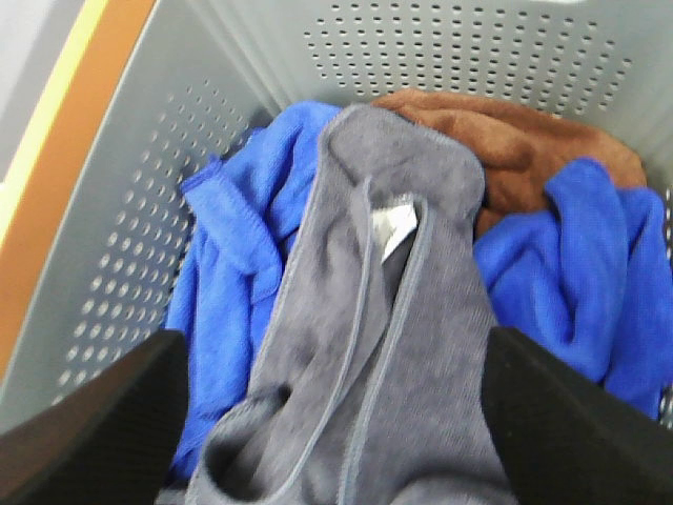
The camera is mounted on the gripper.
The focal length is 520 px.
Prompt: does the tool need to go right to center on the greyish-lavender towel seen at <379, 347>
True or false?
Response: true

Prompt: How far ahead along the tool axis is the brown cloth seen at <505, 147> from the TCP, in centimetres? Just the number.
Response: 19.8

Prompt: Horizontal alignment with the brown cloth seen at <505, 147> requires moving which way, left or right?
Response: right

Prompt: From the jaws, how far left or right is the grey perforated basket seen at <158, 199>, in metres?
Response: left by 0.085

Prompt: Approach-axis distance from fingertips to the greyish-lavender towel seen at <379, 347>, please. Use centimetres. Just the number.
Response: 8.7

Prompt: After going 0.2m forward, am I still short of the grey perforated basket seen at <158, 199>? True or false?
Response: false

